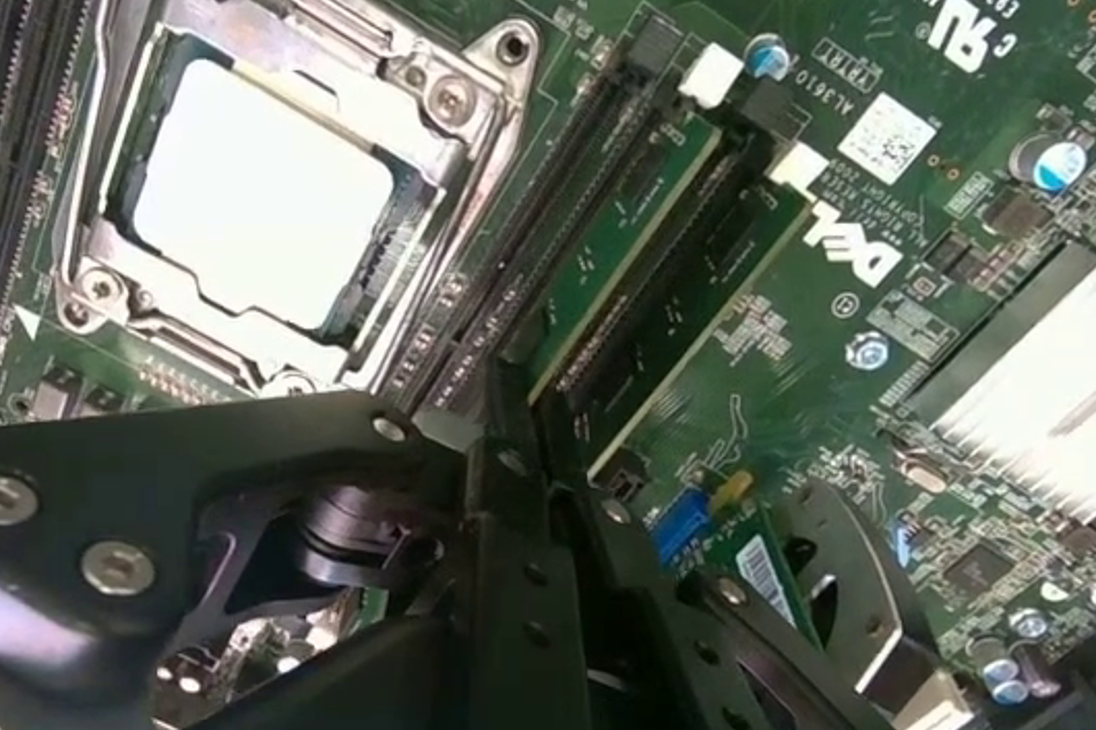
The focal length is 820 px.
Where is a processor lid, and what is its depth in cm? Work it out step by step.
Location: (259, 185)
Edges: (151, 149), (359, 258)
Span in pixels = √((359 − 151)² + (258 − 149)²) = 235 px
Physical span ≈ 4.4 cm
Depth = focal length × physical span ÷ span in pixels = 820 × 4.4 ÷ 235 = 15.4 cm
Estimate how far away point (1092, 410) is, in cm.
15.6
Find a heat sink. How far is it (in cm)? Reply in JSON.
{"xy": [1034, 383], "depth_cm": 15.4}
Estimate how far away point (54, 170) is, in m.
0.17
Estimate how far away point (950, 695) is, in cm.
19.6
